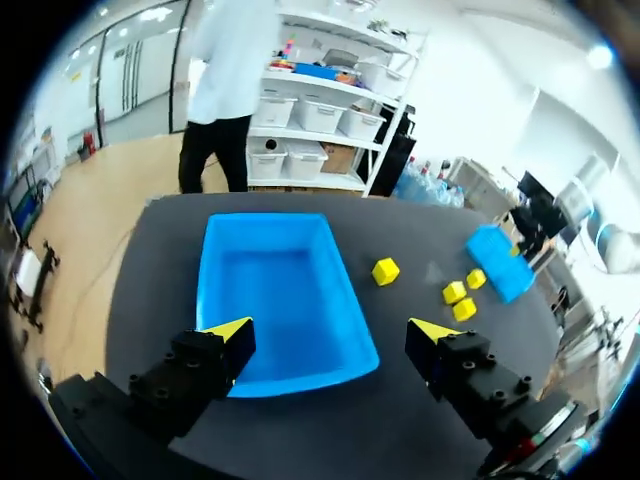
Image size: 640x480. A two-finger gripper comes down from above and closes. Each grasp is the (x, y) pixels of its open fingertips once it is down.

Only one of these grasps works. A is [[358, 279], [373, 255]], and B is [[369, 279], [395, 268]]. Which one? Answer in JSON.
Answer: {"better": "B", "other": "slips"}

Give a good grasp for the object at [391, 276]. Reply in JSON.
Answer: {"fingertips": [[368, 276], [399, 281]]}

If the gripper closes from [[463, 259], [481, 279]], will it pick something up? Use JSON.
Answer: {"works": false, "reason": "misses"}

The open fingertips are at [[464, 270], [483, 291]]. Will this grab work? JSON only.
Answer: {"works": true}

